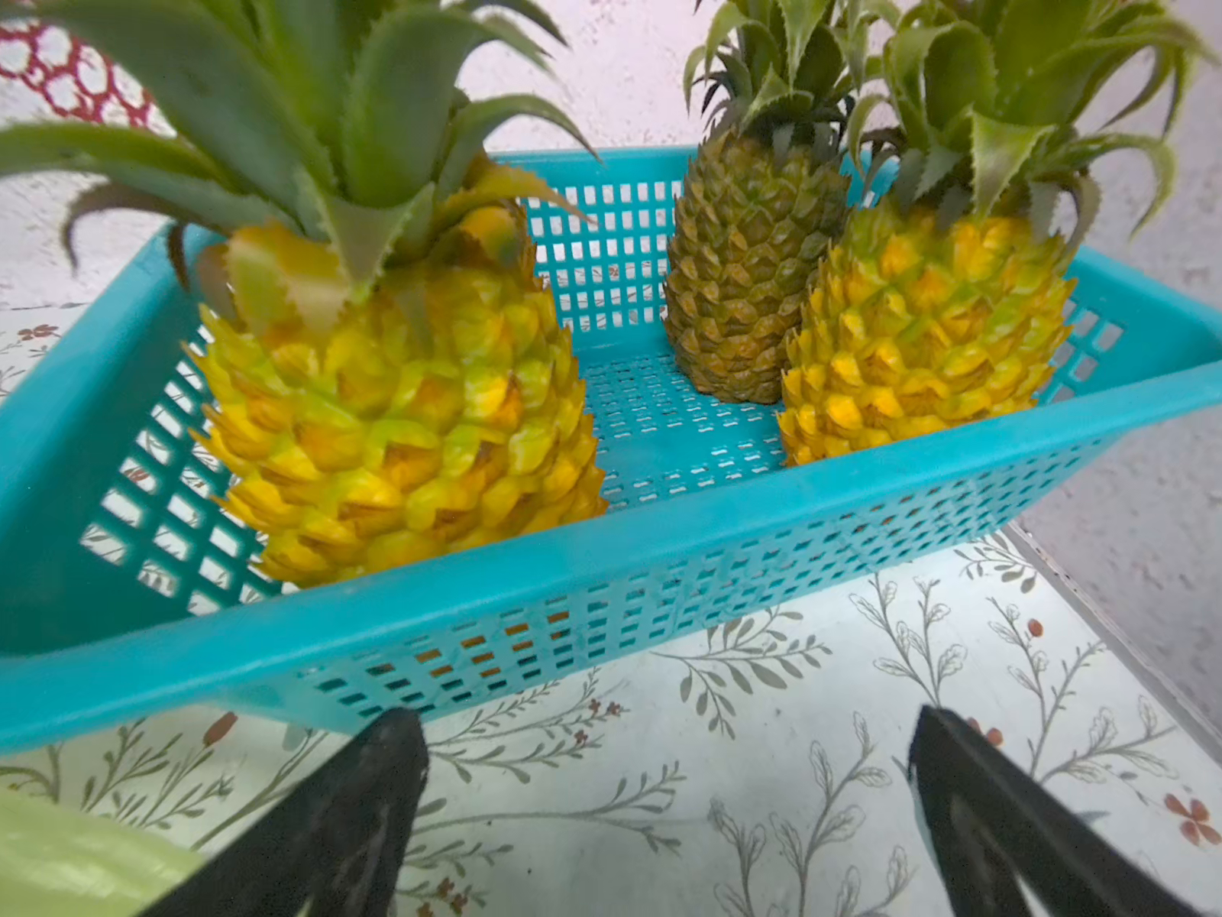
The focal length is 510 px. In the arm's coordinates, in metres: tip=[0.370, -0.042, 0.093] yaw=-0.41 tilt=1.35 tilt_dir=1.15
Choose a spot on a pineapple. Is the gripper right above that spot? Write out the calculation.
Pineapple: pixel (404, 441)
Where the gripper would land: (664, 877)
Error right in the image ≈ -0.058 m
Error up in the image ≈ 0.043 m
Image right, in the arm's axes = (cos(yaw), sin(yaw)) = (cos(-0.41), sin(-0.41)) = (0.917, -0.399)
Image up, in the arm's axes = (-sin(yaw), cos(yaw)) = (0.399, 0.917)
Move = error right · image right + error up · image up = -0.058 · (0.917, -0.399) + 0.043 · (0.399, 0.917) = (-0.036, 0.063) m
Goal = tip + move = (0.370, -0.042) + (-0.036, 0.063) = (0.334, 0.021) m
Length of the move = √((-0.036)² + 0.063²) = 0.073 m
Lined up (within 0.02 m)? 0.073 ≥ 0.02, so no
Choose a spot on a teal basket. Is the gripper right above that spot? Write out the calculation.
Teal basket: pixel (93, 552)
Where the gripper would land: (664, 877)
Error right in the image ≈ -0.124 m
Error up in the image ≈ 0.029 m
Image right, in the arm's axes = (cos(yaw), sin(yaw)) = (cos(-0.41), sin(-0.41)) = (0.917, -0.399)
Image up, in the arm's axes = (-sin(yaw), cos(yaw)) = (0.399, 0.917)
Move = error right · image right + error up · image up = -0.124 · (0.917, -0.399) + 0.029 · (0.399, 0.917) = (-0.102, 0.076) m
Goal = tip + move = (0.370, -0.042) + (-0.102, 0.076) = (0.268, 0.034) m
Length of the move = √((-0.102)² + 0.076²) = 0.127 m
Lined up (within 0.02 m)? 0.127 ≥ 0.02, so no
